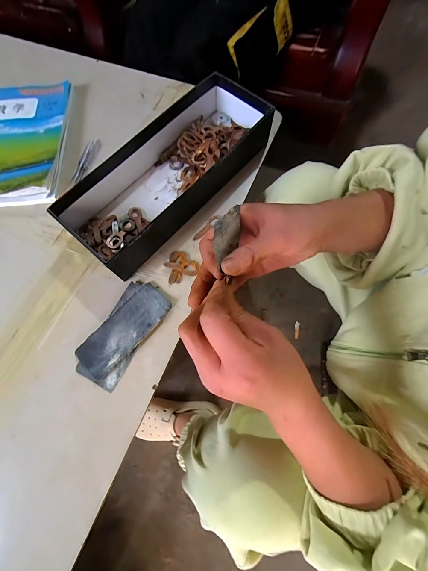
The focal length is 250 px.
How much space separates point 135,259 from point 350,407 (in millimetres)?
367

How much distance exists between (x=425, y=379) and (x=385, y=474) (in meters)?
0.104

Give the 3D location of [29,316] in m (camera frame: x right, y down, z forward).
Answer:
(-0.262, 0.043, 0.351)

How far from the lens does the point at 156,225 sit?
34.7 centimetres

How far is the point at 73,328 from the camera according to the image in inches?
13.41

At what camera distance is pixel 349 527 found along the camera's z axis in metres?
0.211

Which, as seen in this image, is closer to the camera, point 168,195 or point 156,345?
point 156,345

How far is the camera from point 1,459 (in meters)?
0.293

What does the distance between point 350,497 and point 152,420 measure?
551 millimetres

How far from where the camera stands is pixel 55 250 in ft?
1.260

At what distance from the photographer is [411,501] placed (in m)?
0.208

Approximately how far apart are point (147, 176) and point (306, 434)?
0.413 metres

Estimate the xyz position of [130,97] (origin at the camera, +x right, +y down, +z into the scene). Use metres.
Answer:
(-0.162, -0.365, 0.481)

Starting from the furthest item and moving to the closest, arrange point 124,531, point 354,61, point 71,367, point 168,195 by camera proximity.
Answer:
point 354,61 → point 124,531 → point 168,195 → point 71,367

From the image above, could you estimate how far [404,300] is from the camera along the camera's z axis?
29.2 cm

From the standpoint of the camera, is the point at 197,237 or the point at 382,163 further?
the point at 197,237

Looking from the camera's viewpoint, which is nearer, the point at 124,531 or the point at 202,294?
the point at 202,294

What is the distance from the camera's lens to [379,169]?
0.960 ft

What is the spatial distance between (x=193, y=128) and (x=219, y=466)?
48.1cm

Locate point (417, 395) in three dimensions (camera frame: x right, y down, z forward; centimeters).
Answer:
(22.3, 12.1, 27.1)

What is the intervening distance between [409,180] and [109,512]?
2.947ft

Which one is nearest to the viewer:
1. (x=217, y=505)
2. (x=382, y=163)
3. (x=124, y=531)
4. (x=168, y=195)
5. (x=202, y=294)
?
(x=202, y=294)

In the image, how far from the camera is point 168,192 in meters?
0.401
